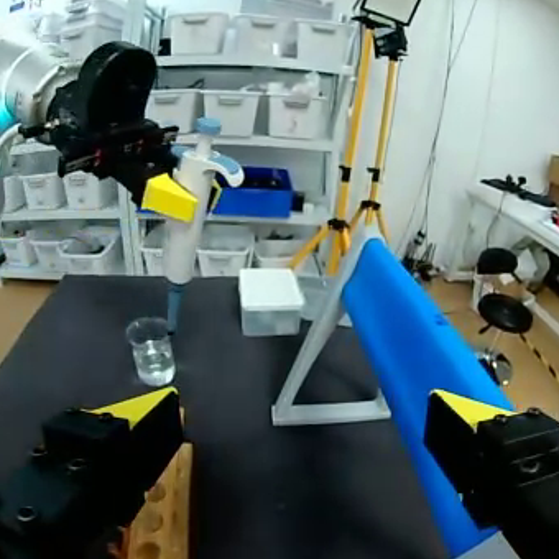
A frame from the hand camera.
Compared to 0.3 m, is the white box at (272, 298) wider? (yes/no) No
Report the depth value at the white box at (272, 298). I'd estimate 589 mm.
